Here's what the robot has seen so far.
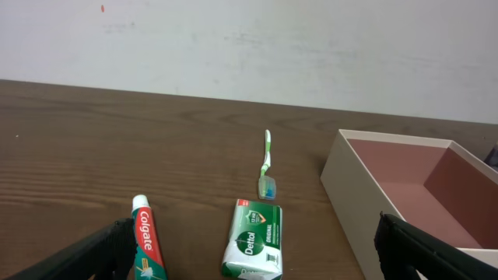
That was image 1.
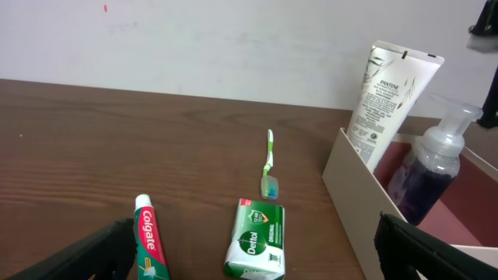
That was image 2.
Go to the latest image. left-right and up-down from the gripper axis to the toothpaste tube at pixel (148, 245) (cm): 10 left, then 13 down
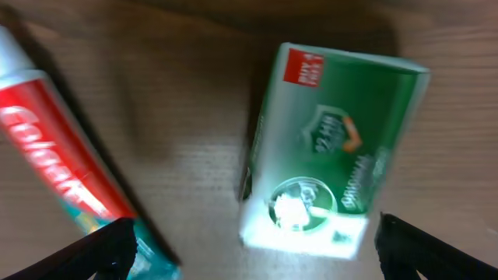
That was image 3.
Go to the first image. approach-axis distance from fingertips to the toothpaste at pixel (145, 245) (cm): 10
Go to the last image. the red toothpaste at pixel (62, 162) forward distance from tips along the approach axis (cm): 2
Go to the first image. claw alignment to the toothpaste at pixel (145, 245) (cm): 10 left, then 13 down
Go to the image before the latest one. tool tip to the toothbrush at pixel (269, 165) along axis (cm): 28
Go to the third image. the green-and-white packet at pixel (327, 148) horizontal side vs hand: right
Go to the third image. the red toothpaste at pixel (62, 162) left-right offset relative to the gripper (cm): 8 left
